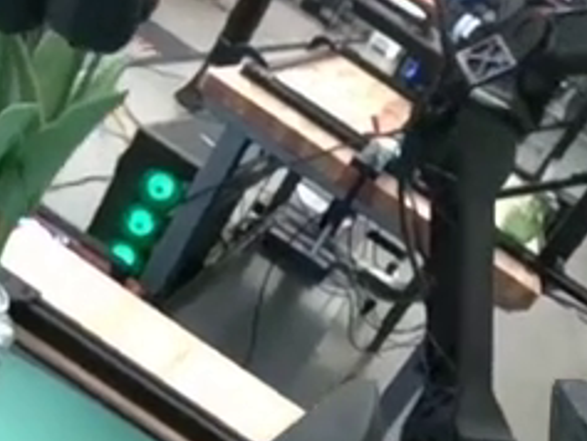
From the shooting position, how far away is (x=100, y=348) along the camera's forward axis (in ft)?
2.13

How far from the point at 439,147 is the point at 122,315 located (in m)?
0.32

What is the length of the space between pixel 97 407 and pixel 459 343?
0.27m

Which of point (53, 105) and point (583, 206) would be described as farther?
point (583, 206)

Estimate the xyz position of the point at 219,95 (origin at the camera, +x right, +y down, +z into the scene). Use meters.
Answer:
(-0.137, -0.240, 1.610)

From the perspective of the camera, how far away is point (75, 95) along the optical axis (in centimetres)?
36.1

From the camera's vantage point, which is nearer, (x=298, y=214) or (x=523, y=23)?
(x=523, y=23)

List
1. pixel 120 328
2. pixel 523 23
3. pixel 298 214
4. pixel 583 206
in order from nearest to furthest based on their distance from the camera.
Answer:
1. pixel 523 23
2. pixel 120 328
3. pixel 583 206
4. pixel 298 214

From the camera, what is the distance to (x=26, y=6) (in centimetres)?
32.9

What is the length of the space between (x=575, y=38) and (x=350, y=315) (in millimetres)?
2092

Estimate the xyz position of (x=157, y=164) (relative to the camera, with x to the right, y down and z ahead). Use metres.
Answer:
(-0.339, -0.138, 2.132)

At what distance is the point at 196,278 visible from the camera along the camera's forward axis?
7.133ft

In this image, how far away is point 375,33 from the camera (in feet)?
9.48

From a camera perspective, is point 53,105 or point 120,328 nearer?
point 53,105

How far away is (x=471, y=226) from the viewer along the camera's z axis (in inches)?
22.69

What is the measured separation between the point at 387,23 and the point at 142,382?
2.40 m

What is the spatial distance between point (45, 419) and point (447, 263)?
29.9 centimetres

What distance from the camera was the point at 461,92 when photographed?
1.926ft

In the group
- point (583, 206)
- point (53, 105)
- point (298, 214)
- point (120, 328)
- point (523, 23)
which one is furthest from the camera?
point (298, 214)

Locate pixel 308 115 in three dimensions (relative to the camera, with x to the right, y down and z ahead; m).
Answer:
(0.036, -0.213, 1.673)

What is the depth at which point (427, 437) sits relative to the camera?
1.764 ft

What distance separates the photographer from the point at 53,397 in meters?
0.58

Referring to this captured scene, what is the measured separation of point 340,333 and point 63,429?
1.92 metres
